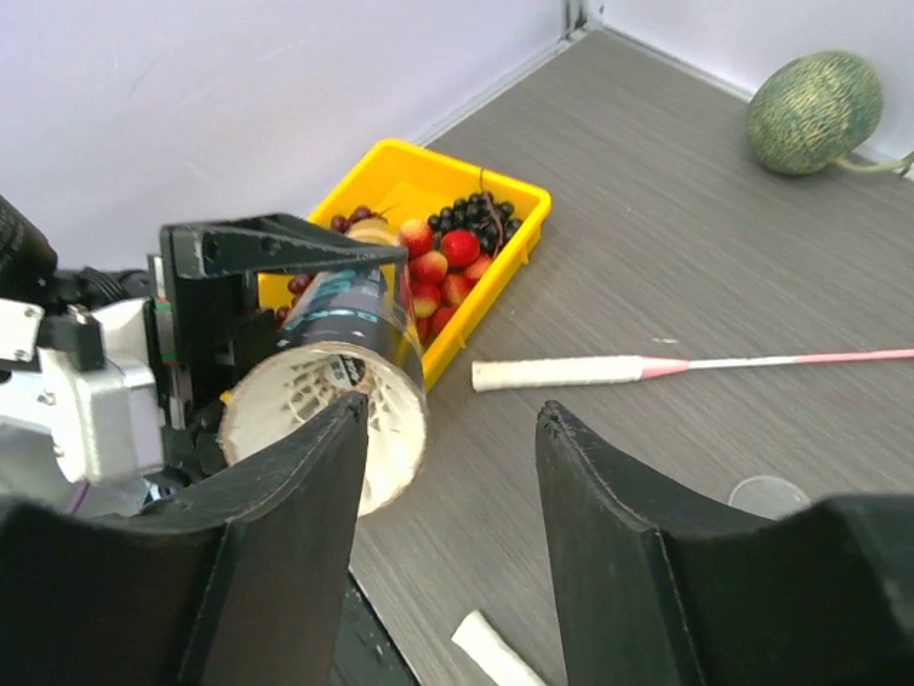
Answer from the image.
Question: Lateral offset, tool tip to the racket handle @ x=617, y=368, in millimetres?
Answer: 152 to the right

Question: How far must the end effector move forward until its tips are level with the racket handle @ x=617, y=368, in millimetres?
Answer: 240

